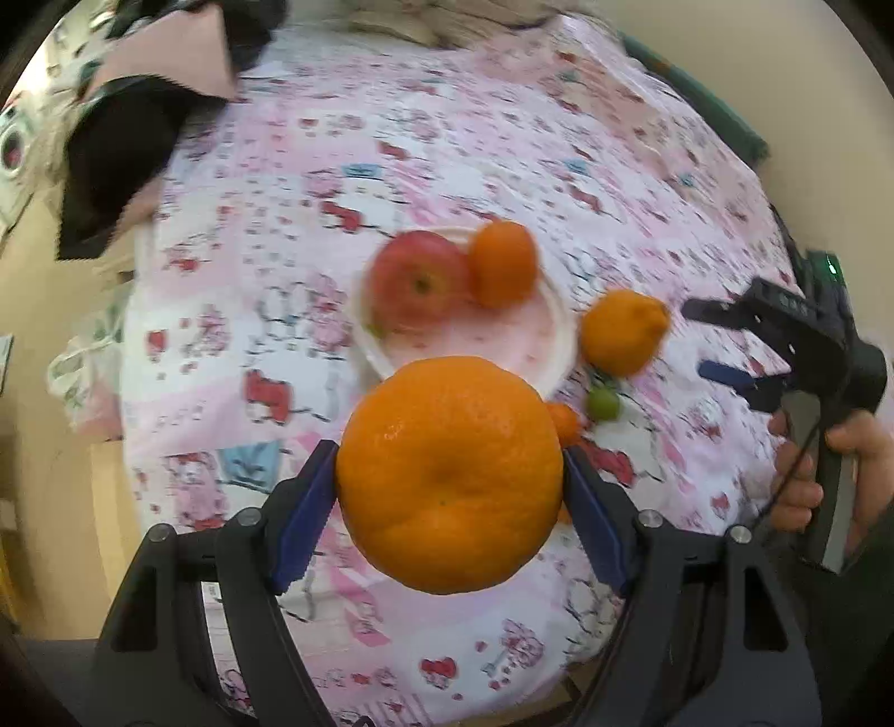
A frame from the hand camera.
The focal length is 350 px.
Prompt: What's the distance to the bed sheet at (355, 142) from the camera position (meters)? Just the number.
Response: 0.394

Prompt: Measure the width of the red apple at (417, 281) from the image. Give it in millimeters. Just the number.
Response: 80

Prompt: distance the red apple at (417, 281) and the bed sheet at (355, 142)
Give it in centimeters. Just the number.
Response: 30.2

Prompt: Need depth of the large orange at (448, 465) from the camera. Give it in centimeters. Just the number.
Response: 8.8

